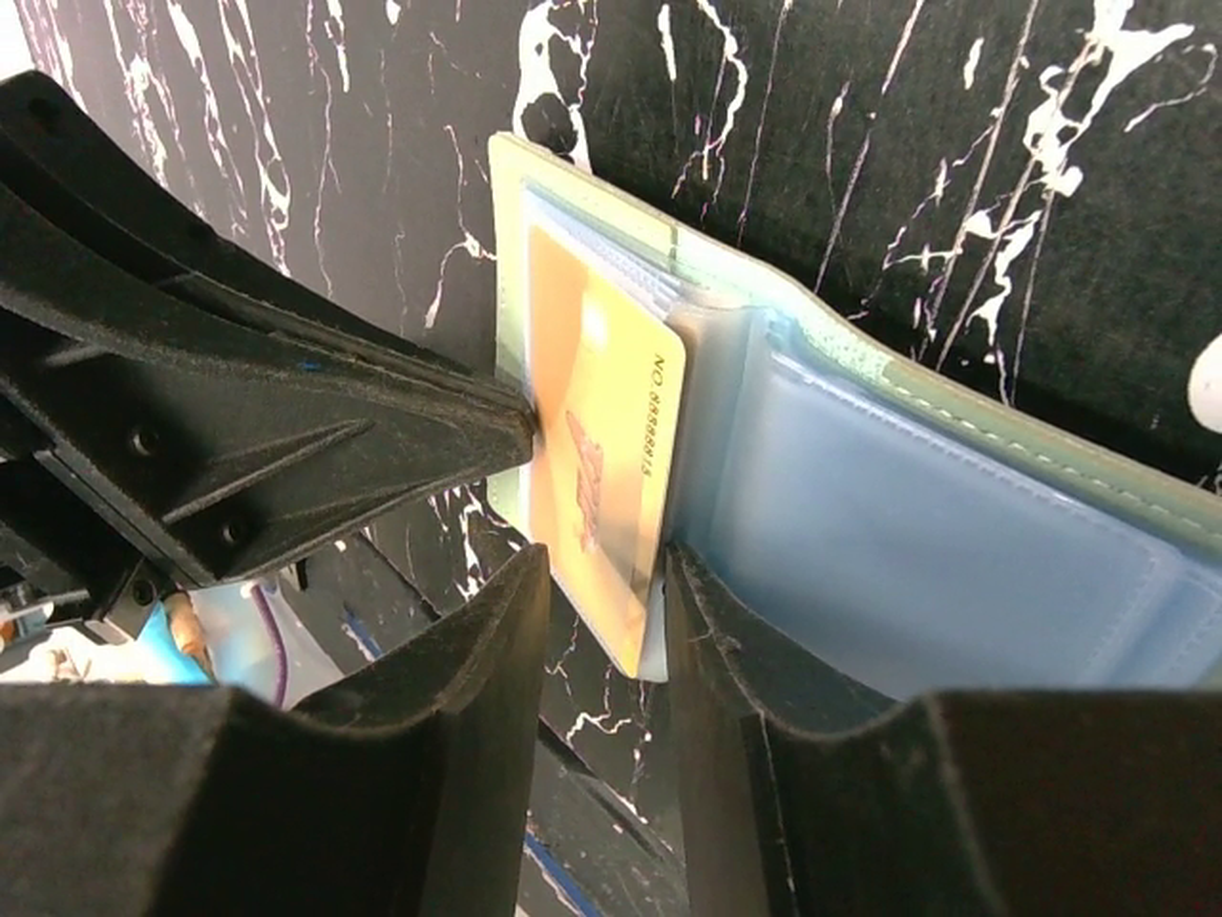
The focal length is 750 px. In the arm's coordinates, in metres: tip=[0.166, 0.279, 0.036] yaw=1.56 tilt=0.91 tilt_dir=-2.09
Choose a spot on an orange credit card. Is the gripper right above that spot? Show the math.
Orange credit card: pixel (604, 362)
Going straight down, the gripper lands at: (624, 555)
Offset right in the picture ≈ -0.005 m
Offset up in the picture ≈ 0.040 m
Picture right, in the arm's axes = (cos(yaw), sin(yaw)) = (cos(1.56), sin(1.56)) = (0.011, 1.000)
Picture up, in the arm's axes = (-sin(yaw), cos(yaw)) = (-1.000, 0.011)
Move = offset right · picture right + offset up · picture up = -0.005 · (0.011, 1.000) + 0.040 · (-1.000, 0.011) = (-0.040, -0.005) m
Target = tip + move = (0.166, 0.279) + (-0.040, -0.005) = (0.126, 0.274) m
Distance to move = √((-0.040)² + (-0.005)²) = 0.040 m
Lined up (within 0.02 m)? 0.040 ≥ 0.02, so no
